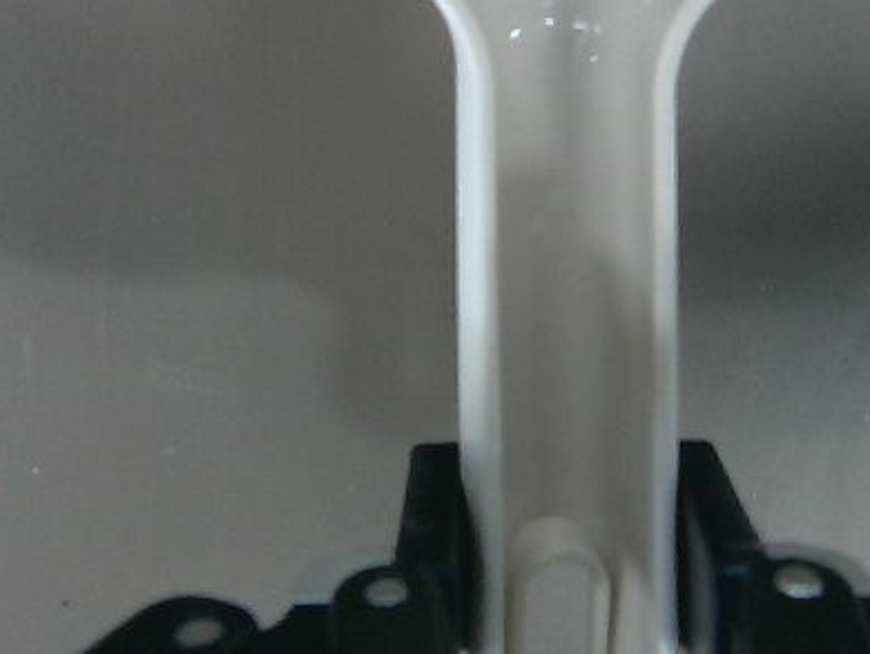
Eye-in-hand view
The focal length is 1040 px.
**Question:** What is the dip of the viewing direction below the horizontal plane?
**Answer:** Around 70°.

